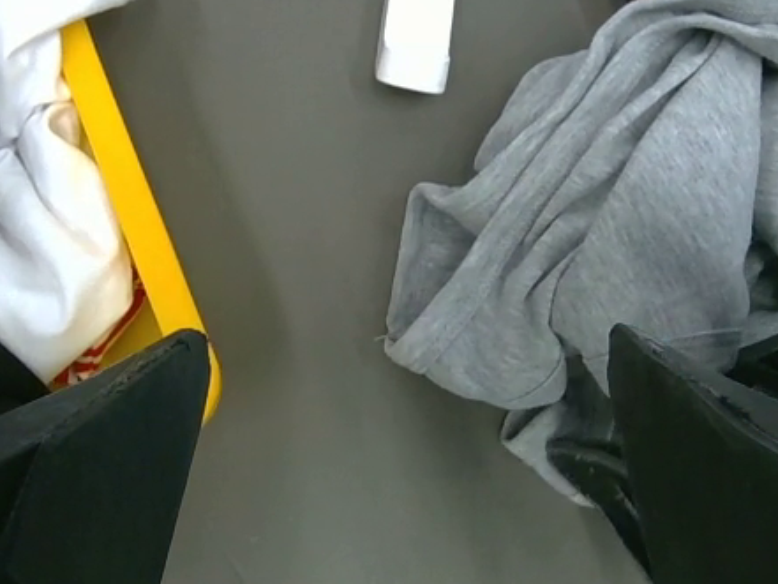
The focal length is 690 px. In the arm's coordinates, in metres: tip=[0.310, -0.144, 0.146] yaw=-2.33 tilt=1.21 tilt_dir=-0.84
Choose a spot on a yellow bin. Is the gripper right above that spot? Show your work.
Yellow bin: pixel (170, 311)
Going straight down, the gripper lands at: (345, 409)
Error right in the picture ≈ -0.060 m
Error up in the picture ≈ 0.021 m
Picture right, in the arm's axes = (cos(yaw), sin(yaw)) = (cos(-2.33), sin(-2.33)) = (-0.688, -0.725)
Picture up, in the arm's axes = (-sin(yaw), cos(yaw)) = (0.725, -0.688)
Move = error right * picture right + error up * picture up = -0.060 * (-0.688, -0.725) + 0.021 * (0.725, -0.688) = (0.057, 0.029) m
Goal = tip + move = (0.310, -0.144) + (0.057, 0.029) = (0.367, -0.115) m
Distance to move = sqrt(0.057^2 + 0.029^2) = 0.064 m
Lined up (within 0.02 m)? 0.064 >= 0.02, so no
